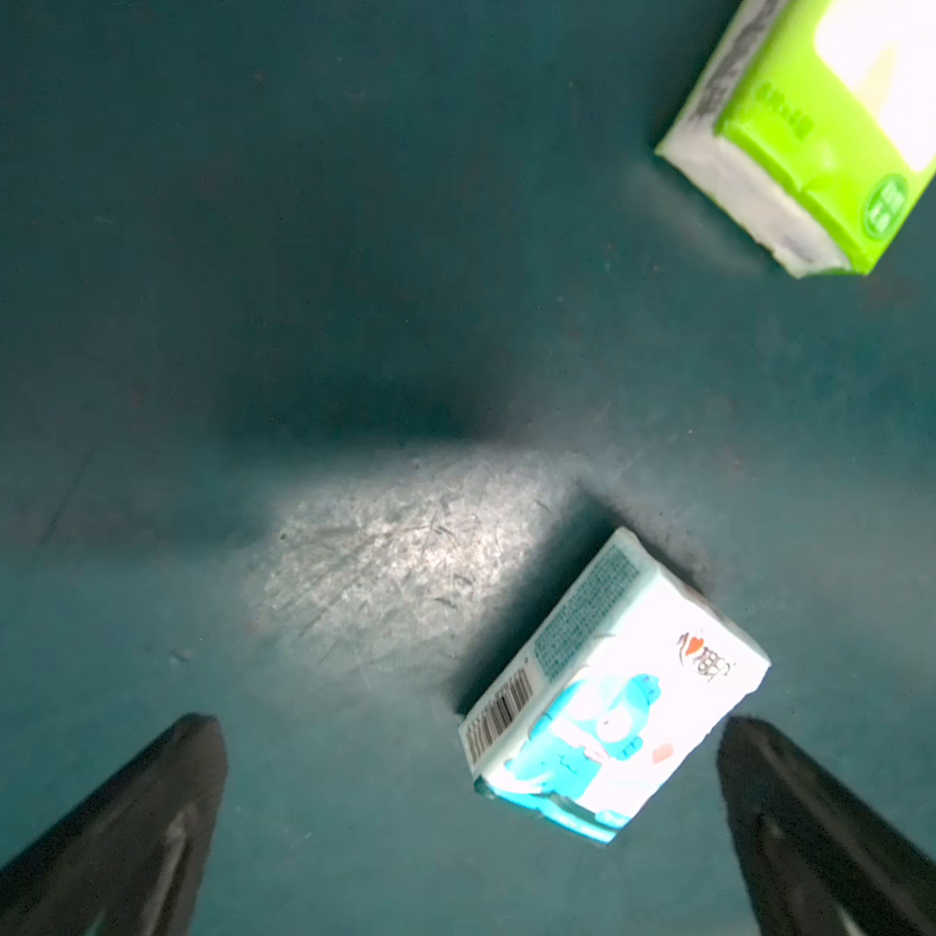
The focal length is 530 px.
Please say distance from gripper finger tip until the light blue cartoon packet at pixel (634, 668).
55 mm
